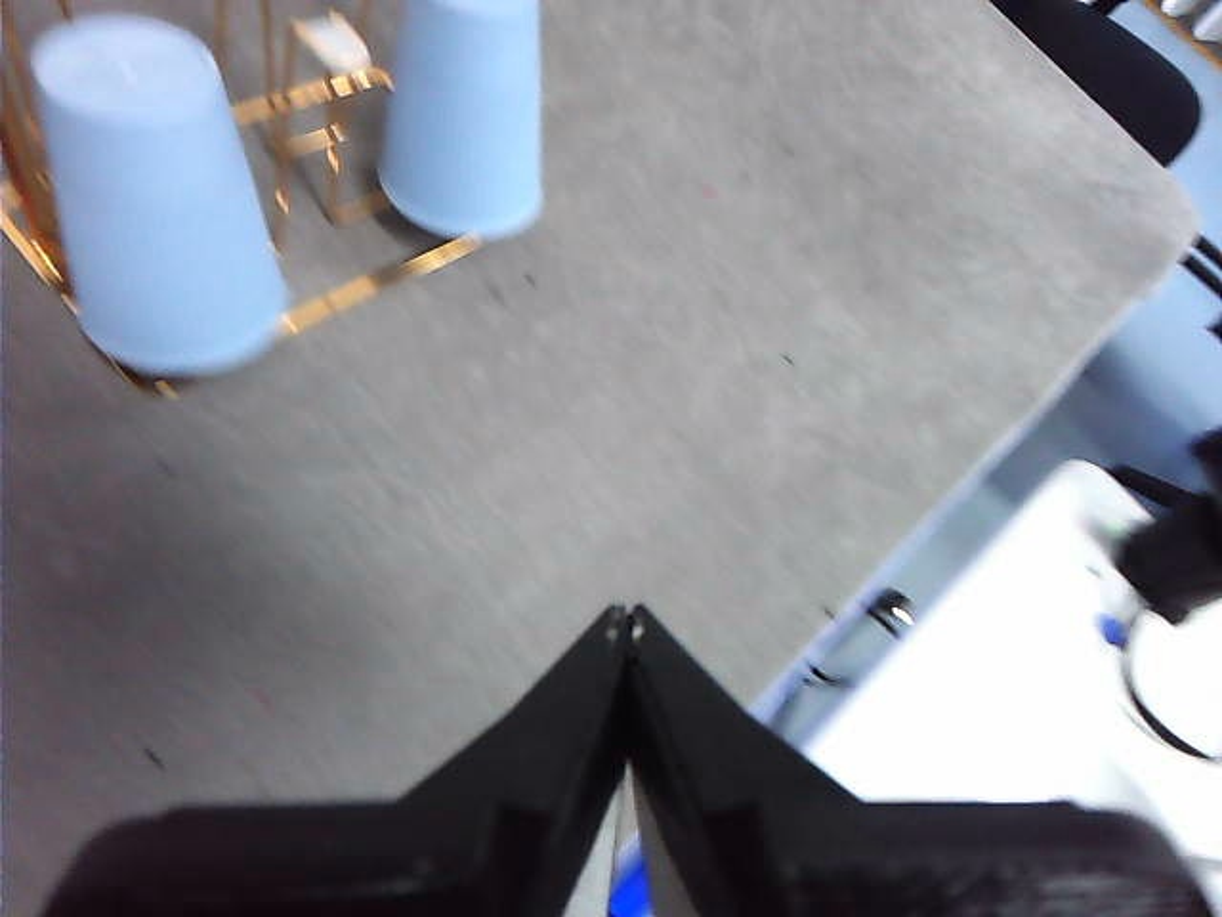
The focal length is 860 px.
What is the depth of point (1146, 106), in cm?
144.3
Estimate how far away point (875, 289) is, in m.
0.593
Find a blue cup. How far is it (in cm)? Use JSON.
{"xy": [461, 170], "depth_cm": 41.7}
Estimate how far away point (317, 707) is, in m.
0.360
